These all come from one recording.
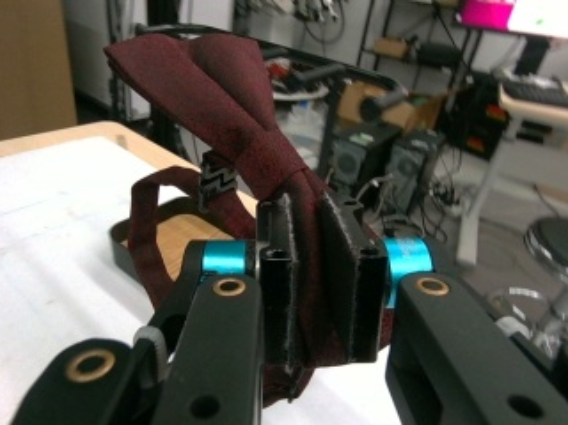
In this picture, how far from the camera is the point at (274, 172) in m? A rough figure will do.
0.1 m
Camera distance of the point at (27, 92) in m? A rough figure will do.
1.6 m
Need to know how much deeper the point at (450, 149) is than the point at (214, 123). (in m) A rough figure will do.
2.4 m
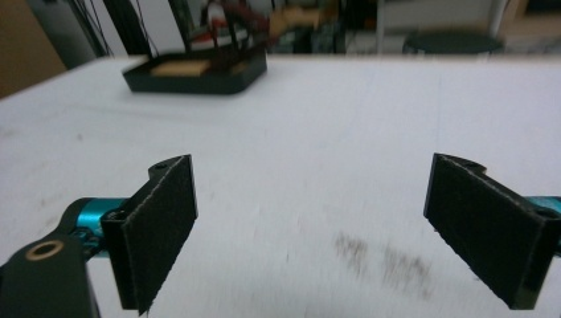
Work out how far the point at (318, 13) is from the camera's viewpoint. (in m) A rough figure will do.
2.3 m
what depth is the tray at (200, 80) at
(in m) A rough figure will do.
0.4 m
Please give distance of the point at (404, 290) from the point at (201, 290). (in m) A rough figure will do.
0.1 m
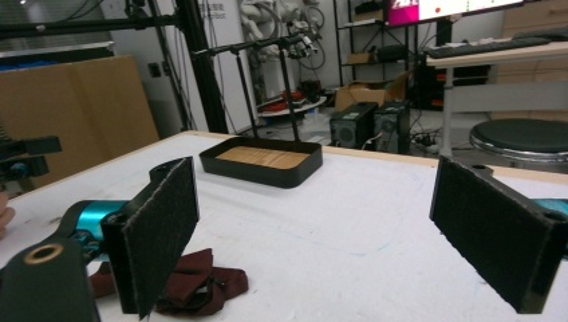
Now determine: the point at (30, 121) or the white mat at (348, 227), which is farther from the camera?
The point at (30, 121)
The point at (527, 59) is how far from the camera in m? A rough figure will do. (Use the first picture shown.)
1.4 m
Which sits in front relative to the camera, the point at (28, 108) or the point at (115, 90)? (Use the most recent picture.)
The point at (28, 108)
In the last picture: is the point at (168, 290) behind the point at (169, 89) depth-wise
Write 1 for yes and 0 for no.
0
